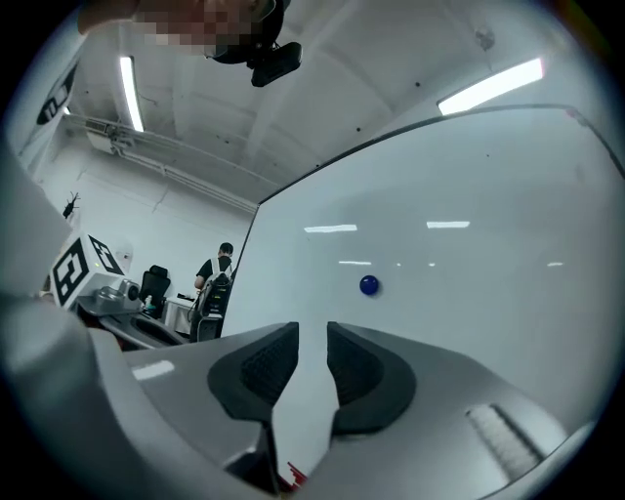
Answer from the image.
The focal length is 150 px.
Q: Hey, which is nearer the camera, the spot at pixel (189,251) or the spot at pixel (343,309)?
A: the spot at pixel (343,309)
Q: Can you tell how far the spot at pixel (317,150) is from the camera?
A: approximately 7.8 feet
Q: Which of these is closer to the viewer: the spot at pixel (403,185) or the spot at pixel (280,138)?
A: the spot at pixel (403,185)
